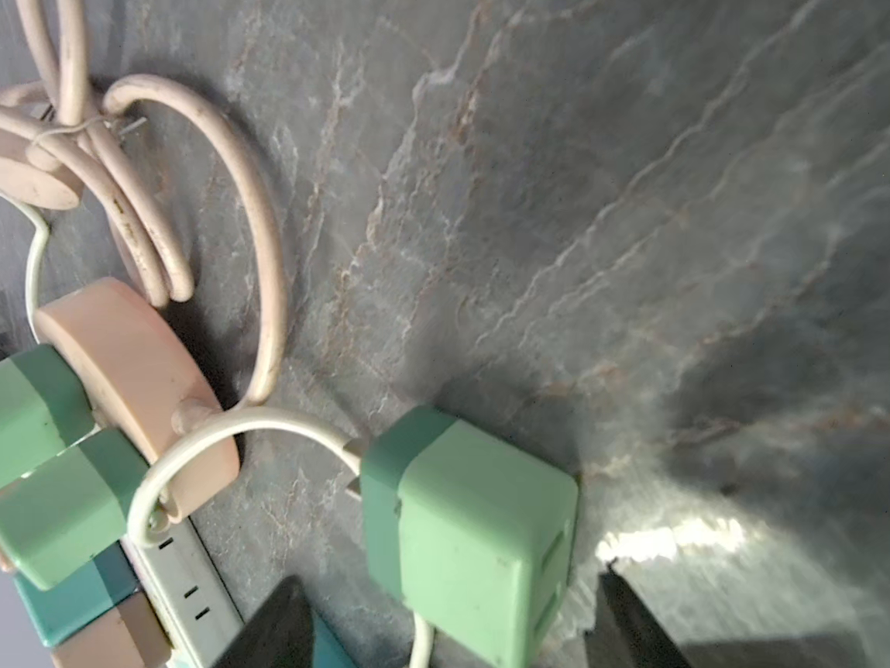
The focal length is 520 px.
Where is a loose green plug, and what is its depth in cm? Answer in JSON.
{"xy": [471, 536], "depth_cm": 10.5}
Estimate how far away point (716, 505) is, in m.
0.100
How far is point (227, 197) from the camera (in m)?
0.171
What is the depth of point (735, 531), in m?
0.099
